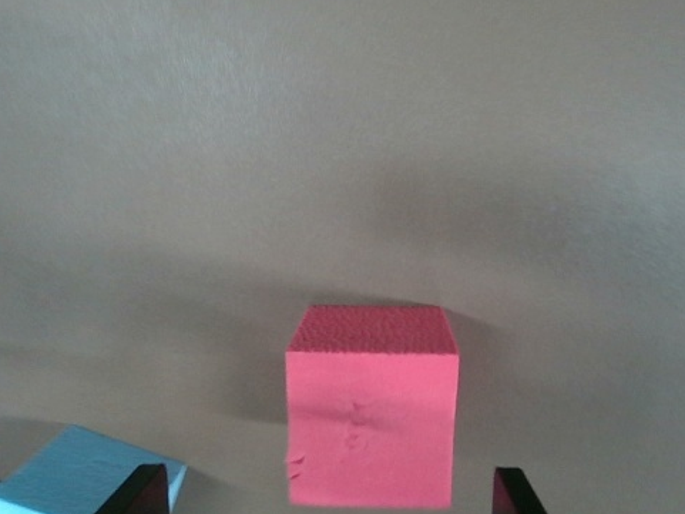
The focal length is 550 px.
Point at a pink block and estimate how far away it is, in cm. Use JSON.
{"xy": [370, 369], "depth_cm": 19.0}
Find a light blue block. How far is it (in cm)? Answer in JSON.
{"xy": [51, 496], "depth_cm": 22.4}
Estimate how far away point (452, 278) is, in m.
0.243
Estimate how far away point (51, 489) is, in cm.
22.8
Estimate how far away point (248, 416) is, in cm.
26.3
